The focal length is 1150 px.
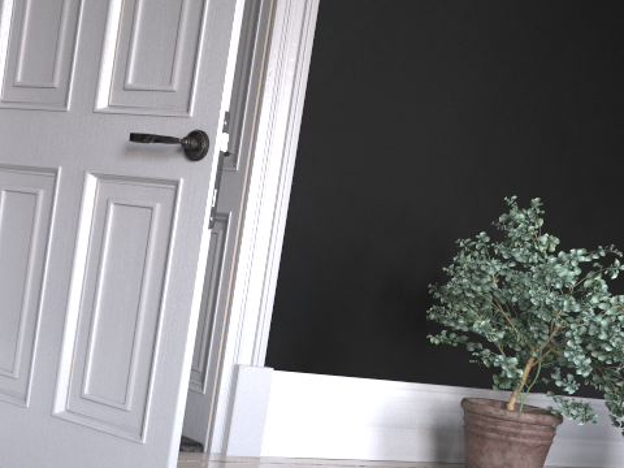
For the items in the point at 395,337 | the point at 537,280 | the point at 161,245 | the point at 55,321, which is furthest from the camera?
the point at 395,337

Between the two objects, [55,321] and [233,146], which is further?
[233,146]

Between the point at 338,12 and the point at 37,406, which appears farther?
the point at 338,12

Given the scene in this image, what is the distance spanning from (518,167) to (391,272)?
81cm

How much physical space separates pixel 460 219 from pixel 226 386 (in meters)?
1.29

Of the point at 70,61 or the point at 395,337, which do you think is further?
the point at 395,337

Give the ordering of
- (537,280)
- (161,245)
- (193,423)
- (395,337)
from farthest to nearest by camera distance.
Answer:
(395,337)
(193,423)
(537,280)
(161,245)

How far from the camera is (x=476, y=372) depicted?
4.98 metres

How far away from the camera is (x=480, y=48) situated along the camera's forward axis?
16.0 ft

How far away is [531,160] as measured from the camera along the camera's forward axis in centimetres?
509

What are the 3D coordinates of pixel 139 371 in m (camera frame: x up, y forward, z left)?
(-0.36, 3.04, 0.46)

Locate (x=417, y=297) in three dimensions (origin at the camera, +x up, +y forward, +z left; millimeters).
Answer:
(-261, 4754, -436)

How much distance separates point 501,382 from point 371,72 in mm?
1295

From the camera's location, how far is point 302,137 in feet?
14.3

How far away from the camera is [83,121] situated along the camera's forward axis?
3.26 metres

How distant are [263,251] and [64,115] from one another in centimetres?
117

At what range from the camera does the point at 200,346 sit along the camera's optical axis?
4438 millimetres

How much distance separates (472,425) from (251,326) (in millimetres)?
888

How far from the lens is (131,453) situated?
2.99m

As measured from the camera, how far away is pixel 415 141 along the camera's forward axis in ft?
15.4

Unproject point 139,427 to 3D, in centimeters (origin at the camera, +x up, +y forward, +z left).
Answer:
(-51, 302, 46)

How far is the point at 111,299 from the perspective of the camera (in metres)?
3.14

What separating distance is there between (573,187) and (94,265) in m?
2.74
